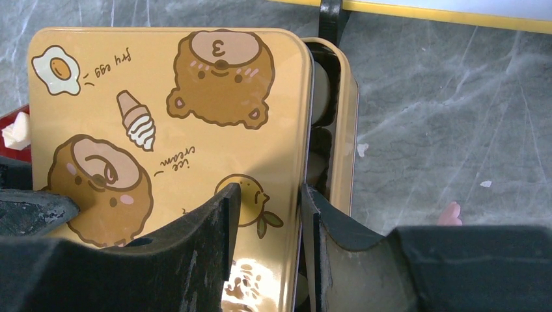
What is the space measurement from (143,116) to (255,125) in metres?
0.070

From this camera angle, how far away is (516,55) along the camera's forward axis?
6.49 inches

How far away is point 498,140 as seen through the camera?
0.551 feet

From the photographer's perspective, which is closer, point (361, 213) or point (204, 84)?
point (204, 84)

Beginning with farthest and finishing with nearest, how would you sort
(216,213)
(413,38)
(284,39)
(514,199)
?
(413,38), (514,199), (284,39), (216,213)

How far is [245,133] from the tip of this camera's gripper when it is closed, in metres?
0.033

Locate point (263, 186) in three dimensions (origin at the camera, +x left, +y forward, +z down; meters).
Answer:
(0.009, 0.147, 0.016)

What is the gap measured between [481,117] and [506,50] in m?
0.042

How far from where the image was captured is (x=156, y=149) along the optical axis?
0.164 metres

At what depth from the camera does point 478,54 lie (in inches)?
6.77

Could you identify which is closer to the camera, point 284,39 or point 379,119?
point 284,39

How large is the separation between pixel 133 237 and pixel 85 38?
125 millimetres

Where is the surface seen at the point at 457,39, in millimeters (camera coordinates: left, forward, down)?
(-111, 176, -73)

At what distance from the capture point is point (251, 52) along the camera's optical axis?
146 mm

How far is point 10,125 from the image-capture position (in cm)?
33.0

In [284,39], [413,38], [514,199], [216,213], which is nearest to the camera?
[216,213]

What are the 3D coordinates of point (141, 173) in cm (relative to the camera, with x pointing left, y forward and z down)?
(8.3, 16.7, 1.1)

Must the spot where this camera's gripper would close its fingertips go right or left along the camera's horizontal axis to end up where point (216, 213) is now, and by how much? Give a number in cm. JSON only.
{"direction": "left", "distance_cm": 1.8}

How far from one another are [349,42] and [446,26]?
0.202 feet

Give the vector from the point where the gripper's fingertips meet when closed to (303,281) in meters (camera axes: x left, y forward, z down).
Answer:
(-0.018, 0.009, 0.053)

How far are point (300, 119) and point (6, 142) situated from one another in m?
0.383

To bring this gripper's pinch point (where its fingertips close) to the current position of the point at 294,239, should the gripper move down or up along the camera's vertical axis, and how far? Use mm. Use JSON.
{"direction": "down", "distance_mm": 25}

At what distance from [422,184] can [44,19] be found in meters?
0.446

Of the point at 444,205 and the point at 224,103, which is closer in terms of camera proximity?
the point at 224,103

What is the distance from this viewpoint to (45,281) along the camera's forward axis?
0.032 metres

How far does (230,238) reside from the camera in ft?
0.394

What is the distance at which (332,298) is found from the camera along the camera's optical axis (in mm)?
67
